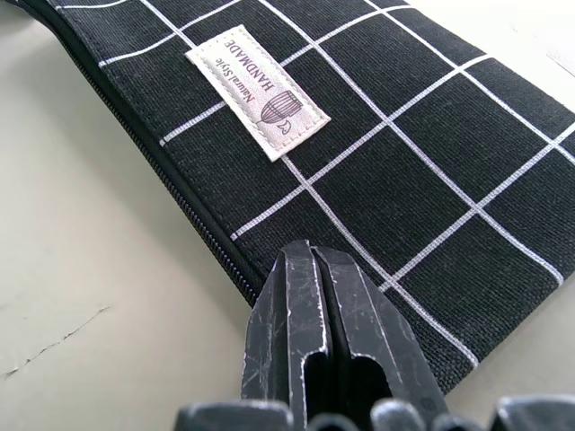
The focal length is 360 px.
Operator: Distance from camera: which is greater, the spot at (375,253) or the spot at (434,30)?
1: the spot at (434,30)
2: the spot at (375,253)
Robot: 1
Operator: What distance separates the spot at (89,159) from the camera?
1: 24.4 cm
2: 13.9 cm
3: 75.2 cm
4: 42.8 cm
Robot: 2
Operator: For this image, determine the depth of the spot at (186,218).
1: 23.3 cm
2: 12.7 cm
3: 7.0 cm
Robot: 2
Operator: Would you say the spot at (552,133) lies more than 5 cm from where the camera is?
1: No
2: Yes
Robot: 2
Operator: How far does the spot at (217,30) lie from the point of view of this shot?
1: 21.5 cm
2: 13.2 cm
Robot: 2
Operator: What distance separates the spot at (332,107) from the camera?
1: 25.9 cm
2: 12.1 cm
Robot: 2
